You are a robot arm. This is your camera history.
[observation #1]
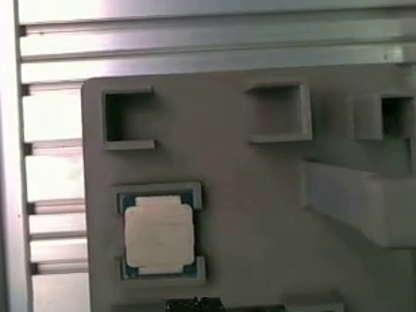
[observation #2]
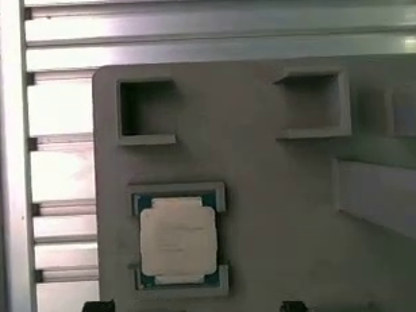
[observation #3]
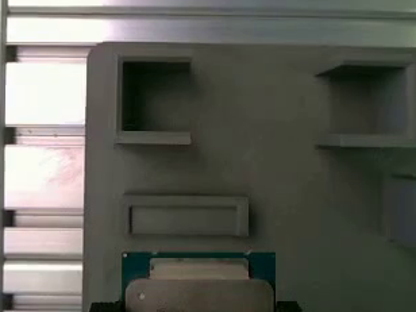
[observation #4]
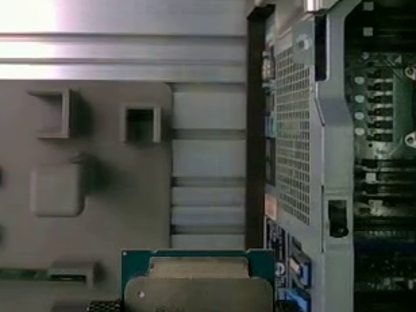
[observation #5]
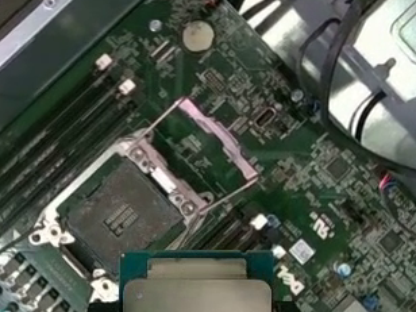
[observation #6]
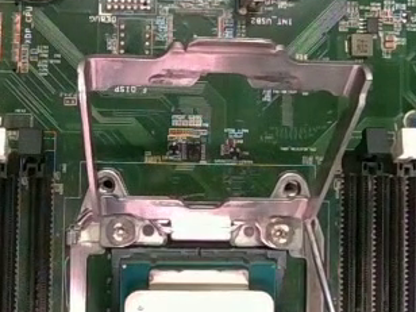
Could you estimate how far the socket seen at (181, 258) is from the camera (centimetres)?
15.8
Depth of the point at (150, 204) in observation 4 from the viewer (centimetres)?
44.6
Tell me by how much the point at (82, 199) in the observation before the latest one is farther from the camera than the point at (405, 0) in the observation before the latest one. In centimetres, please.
6.6
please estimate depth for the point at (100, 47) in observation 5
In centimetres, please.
33.0
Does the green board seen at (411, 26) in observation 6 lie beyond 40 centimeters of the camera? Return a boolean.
false
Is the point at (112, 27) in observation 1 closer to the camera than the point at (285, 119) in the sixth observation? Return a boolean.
false
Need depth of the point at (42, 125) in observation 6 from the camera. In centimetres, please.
15.7
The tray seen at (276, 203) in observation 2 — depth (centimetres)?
32.9
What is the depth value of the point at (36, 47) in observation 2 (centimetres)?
31.7
